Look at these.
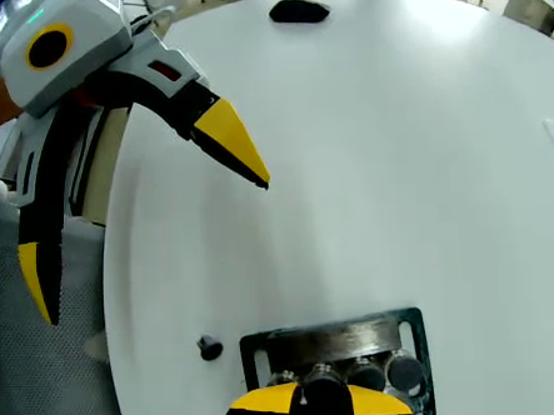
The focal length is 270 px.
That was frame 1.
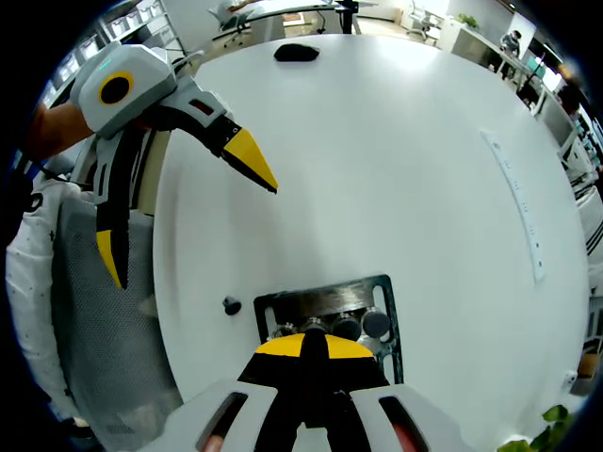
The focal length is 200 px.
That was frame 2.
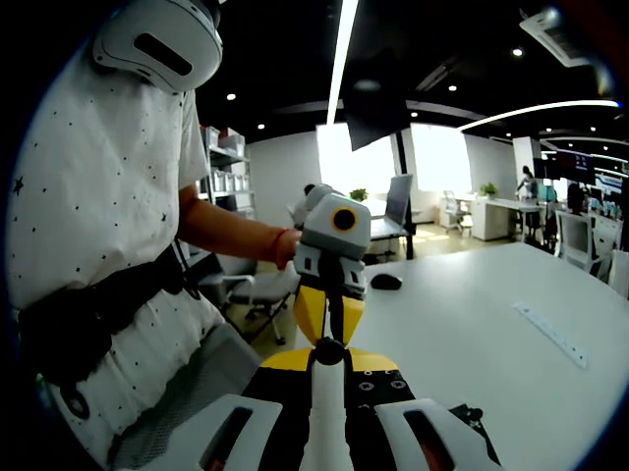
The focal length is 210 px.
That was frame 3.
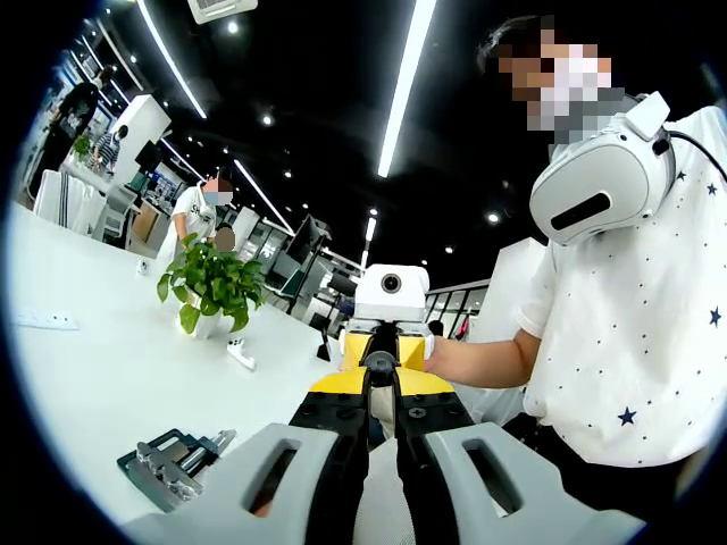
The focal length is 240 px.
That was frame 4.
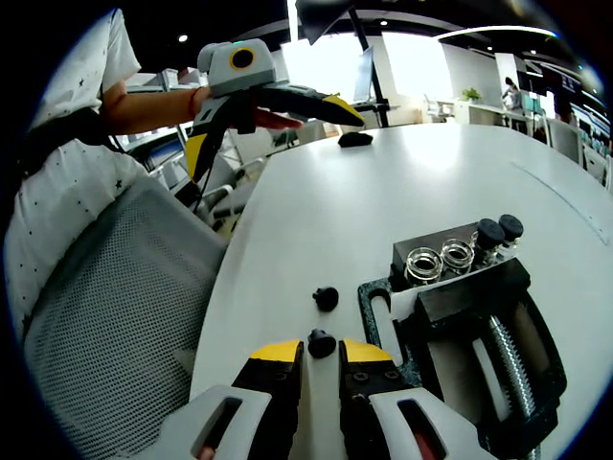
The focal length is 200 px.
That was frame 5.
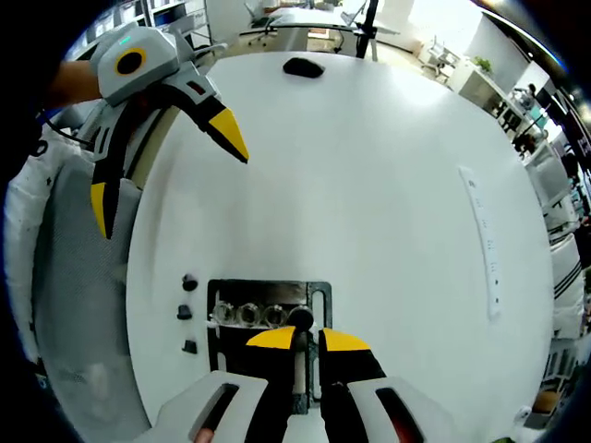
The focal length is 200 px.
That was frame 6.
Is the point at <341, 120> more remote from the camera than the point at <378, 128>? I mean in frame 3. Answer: Yes
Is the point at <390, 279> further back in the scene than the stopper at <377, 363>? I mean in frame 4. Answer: Yes
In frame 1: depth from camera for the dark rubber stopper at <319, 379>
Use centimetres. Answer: Depth: 10 cm.
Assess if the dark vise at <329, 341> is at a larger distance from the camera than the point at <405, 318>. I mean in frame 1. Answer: No
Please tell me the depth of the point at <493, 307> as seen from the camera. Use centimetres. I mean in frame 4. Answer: I'd say 265 cm.
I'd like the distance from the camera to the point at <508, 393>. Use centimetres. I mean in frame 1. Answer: About 12 cm.
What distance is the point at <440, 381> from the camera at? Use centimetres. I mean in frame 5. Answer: 7 cm from the camera.
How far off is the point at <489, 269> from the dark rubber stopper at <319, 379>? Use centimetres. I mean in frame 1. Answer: Somewhere around 18 cm.
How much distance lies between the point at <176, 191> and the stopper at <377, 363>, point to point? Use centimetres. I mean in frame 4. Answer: Estimated: 694 cm.
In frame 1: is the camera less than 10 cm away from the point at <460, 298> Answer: No
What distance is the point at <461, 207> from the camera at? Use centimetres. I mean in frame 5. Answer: Roughly 20 cm.
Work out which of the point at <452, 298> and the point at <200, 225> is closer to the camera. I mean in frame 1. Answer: The point at <452, 298> is nearer the lens.
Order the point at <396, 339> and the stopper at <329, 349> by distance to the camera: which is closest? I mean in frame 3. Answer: The stopper at <329, 349> is closest.
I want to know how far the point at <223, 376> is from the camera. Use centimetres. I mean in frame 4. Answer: About 46 cm.
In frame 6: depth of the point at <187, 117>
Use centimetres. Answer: Somewhere near 28 cm.
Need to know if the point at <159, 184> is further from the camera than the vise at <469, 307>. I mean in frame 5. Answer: Yes
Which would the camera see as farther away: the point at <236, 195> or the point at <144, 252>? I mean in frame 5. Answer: The more distant is the point at <236, 195>.
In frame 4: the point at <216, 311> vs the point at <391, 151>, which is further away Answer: The more distant is the point at <391, 151>.
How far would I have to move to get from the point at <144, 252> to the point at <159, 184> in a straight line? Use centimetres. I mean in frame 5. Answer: approx 10 cm
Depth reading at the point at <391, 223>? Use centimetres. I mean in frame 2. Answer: 20 cm, roughly.
